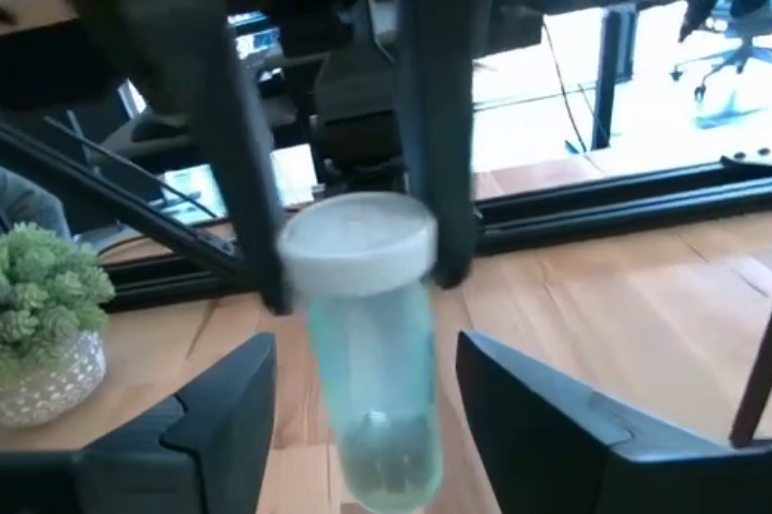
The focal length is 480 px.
the patterned pot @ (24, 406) offset left or right of the gripper: 22.4 cm to the left
in-plane offset from the tool axis to the white cap: 0.6 cm to the left and 3.3 cm up
Aim at the patterned pot image vertical direction: down
